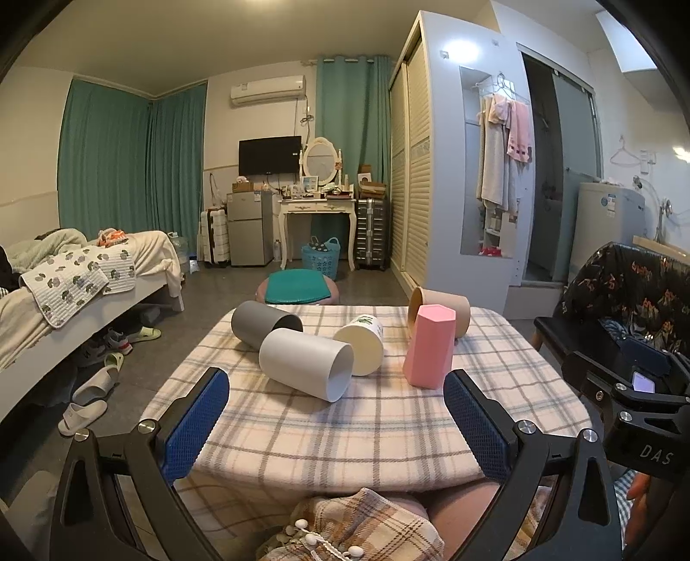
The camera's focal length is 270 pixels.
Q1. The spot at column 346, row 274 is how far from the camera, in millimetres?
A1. That's 2535 mm.

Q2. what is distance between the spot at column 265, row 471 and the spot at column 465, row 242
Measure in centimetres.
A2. That's roughly 156.1 cm.

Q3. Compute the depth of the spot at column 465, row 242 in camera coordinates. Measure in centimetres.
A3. The spot at column 465, row 242 sits about 142.6 cm away.

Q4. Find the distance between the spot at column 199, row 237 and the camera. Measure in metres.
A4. Roughly 2.853 m from the viewpoint.

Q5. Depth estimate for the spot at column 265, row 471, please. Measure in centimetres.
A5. Estimated at 20.2 cm.

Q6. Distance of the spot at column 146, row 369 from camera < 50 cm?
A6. No

